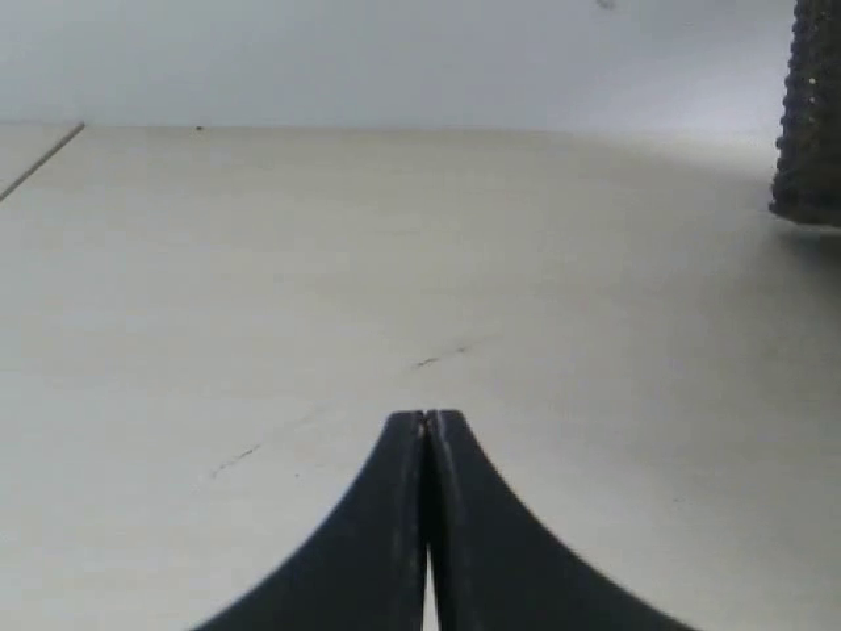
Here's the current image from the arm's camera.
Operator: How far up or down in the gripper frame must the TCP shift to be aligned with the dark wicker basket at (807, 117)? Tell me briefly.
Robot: You need 27 mm up.
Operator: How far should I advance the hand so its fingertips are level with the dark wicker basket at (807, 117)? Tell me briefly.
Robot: 324 mm along the approach axis.
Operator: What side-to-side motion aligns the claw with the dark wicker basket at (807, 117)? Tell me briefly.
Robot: Looks like 244 mm to the right.
